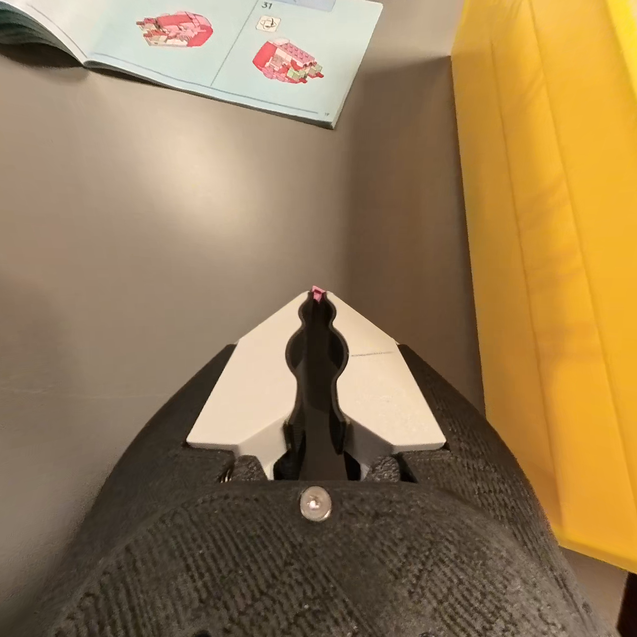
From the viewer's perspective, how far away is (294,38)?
203 millimetres

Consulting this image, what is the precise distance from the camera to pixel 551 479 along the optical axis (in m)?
0.084

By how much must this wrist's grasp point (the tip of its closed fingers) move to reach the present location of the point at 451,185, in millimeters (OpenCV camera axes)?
(85, -72, 18)

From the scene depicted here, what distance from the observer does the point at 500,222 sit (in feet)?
0.397

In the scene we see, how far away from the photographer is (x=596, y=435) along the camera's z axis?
6.9 cm

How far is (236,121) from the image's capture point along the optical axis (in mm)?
187

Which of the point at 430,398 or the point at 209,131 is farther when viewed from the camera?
the point at 209,131

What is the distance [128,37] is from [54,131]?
92mm

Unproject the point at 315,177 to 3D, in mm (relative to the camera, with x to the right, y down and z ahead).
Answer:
(-2, -93, 175)

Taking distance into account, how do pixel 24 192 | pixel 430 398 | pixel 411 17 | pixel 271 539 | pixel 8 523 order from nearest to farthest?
pixel 271 539
pixel 430 398
pixel 8 523
pixel 24 192
pixel 411 17

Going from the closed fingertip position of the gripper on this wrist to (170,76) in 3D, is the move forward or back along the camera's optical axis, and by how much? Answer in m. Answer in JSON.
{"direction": "forward", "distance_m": 0.042}

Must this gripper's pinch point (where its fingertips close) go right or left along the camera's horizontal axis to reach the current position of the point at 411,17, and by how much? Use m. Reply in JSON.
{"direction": "right", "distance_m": 0.072}

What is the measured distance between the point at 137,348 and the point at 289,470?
10.7 centimetres

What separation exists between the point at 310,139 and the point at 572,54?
0.139 meters

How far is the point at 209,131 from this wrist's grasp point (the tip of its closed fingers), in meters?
0.142

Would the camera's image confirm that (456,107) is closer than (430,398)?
No

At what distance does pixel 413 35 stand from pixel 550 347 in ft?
0.829

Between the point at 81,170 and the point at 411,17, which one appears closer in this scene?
the point at 81,170

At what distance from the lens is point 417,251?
0.162 m

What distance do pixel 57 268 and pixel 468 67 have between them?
0.913ft

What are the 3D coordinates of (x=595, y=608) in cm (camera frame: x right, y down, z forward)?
(12.3, 12.9, 11.9)

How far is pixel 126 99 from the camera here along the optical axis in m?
0.193

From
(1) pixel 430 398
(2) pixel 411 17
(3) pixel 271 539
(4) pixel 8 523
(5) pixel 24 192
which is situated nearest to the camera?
(3) pixel 271 539

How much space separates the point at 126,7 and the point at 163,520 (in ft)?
1.135

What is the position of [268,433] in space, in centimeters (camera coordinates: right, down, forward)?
(-1.3, 2.9, 6.7)

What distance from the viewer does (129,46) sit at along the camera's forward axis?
0.200 metres

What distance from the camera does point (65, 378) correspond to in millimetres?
148
